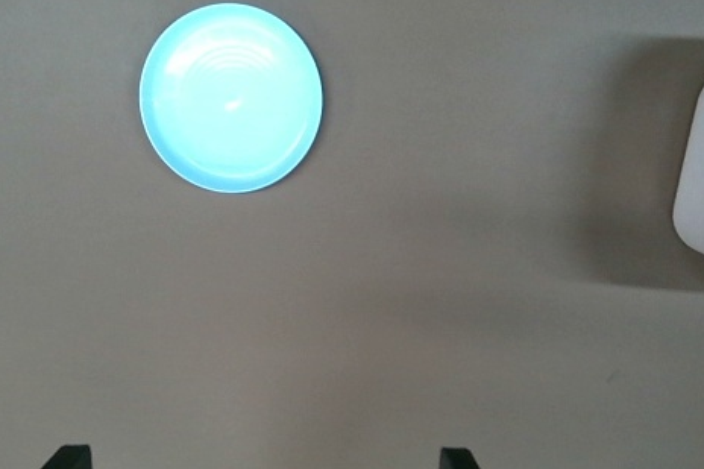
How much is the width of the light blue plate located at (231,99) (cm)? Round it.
18 cm.
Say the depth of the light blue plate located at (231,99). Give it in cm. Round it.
60 cm.
